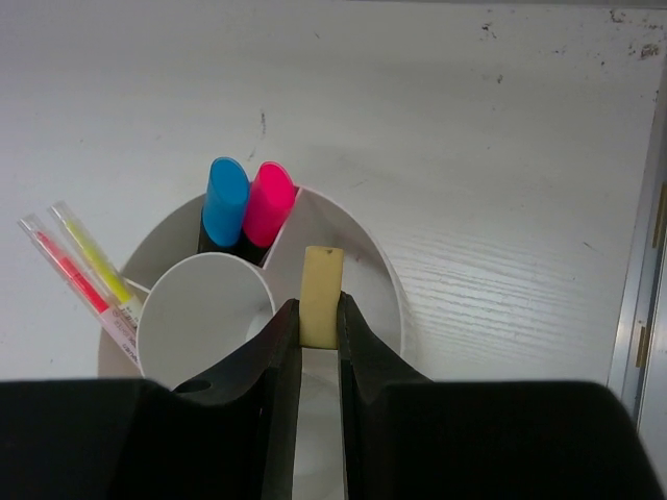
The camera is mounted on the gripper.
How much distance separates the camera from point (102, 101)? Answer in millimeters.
Close to 383 millimeters.

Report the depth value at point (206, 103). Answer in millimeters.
Depth: 347 millimeters.

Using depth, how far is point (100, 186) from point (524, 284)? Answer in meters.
It's about 0.343 meters.

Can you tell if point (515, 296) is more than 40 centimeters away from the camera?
no

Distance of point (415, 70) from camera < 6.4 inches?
no

